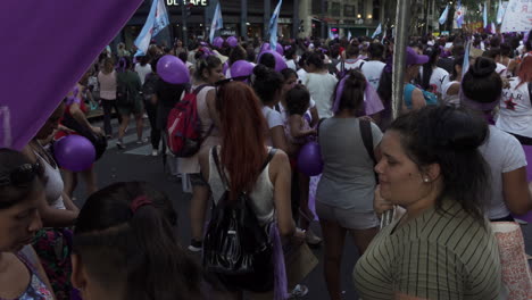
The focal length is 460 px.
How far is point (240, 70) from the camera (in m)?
5.152
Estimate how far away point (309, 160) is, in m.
3.568
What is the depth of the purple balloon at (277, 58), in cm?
578.5
